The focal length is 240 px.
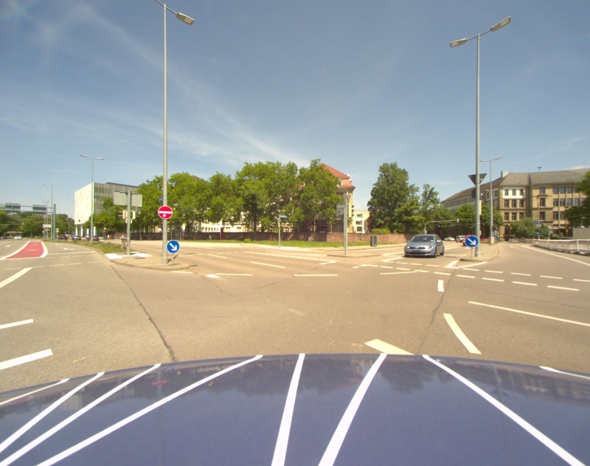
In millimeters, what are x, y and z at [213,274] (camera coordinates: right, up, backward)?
(-3184, -1654, -9626)

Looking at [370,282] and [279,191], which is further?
[279,191]

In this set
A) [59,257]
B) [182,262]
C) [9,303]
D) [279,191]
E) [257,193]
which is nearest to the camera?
[9,303]

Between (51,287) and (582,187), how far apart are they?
102970 mm

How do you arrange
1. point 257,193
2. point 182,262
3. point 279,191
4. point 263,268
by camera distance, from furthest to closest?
point 279,191, point 257,193, point 182,262, point 263,268

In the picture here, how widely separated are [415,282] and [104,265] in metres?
15.2

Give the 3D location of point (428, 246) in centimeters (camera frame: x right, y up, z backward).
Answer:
(812, -81, -1435)

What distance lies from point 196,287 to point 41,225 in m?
101

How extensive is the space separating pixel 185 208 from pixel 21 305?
58.9m

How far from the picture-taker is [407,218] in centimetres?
5913

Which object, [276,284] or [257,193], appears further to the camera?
[257,193]

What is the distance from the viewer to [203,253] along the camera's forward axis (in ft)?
64.3

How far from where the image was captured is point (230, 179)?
58.3 m

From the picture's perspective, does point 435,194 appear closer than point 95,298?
No

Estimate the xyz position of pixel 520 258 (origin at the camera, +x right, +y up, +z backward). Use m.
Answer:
(13.66, -1.53, -14.08)

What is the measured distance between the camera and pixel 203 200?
56030 millimetres

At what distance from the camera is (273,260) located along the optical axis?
14.3 meters

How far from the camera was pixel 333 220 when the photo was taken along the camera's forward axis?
55344mm

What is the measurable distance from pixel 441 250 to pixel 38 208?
225ft

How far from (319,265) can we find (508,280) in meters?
6.85

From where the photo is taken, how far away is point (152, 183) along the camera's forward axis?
71.1 metres

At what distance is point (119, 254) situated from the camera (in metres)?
19.3

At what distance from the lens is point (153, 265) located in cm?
1202
